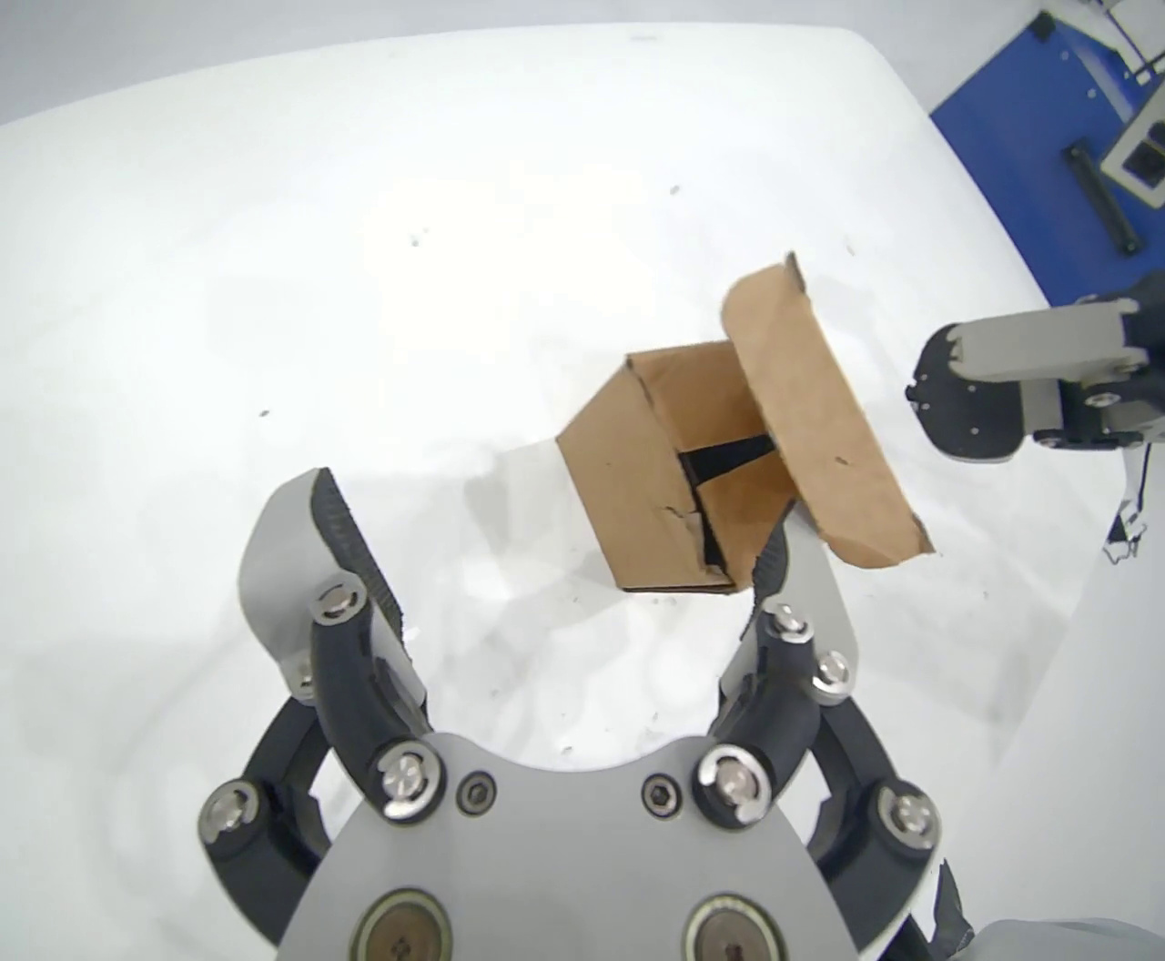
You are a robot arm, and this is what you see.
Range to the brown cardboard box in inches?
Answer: approximately 5.8 inches
